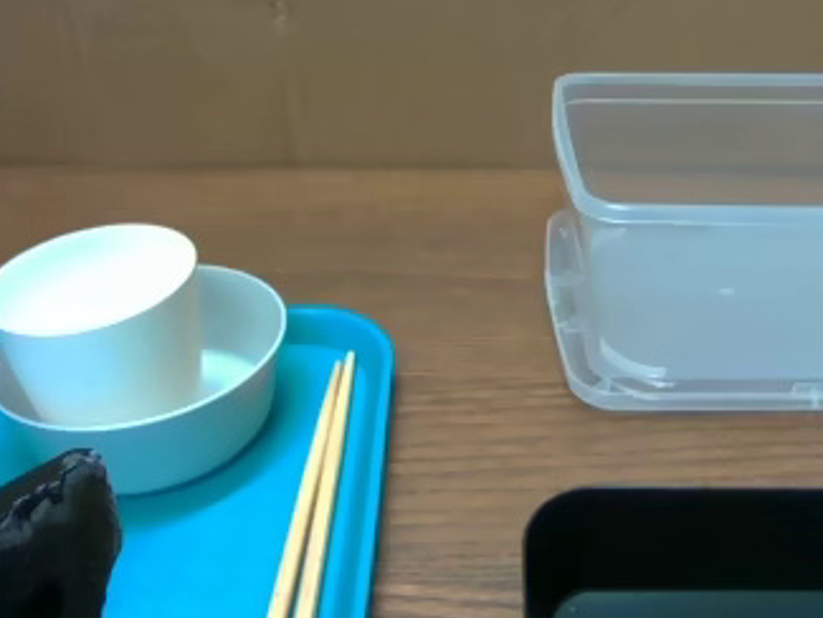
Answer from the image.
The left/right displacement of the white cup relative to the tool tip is 155 millimeters to the left.
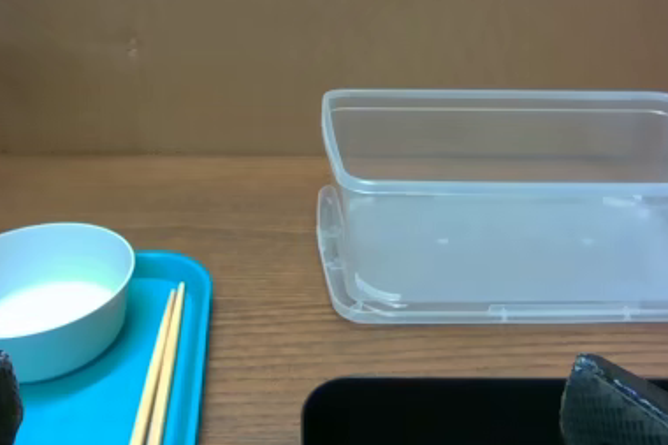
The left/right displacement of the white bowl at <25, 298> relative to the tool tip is 184 millimeters to the left.
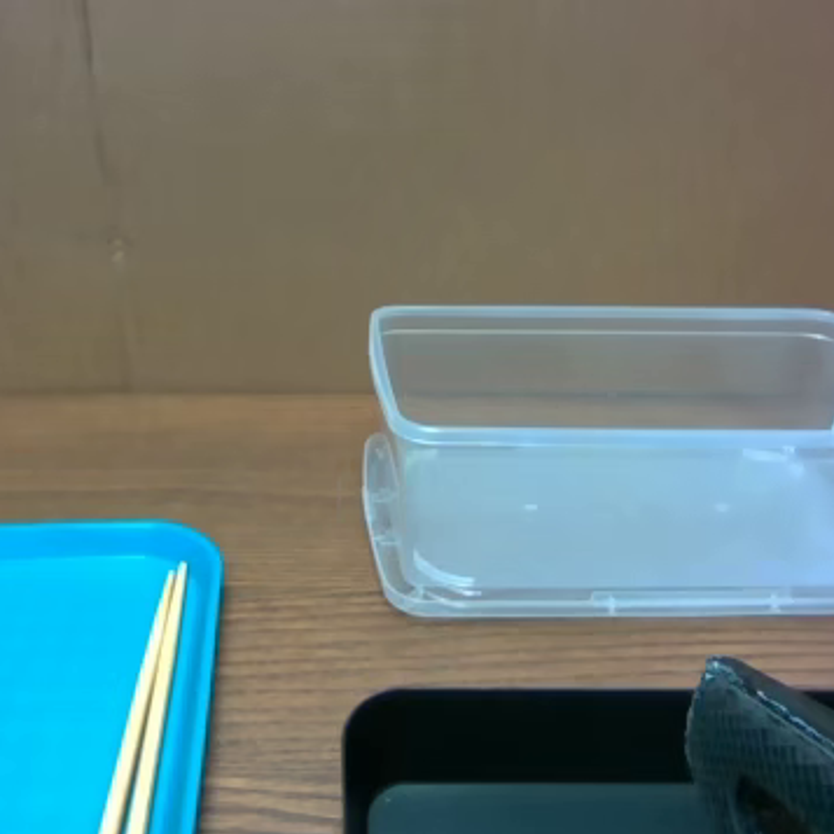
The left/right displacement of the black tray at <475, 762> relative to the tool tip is 56 millimeters to the right.
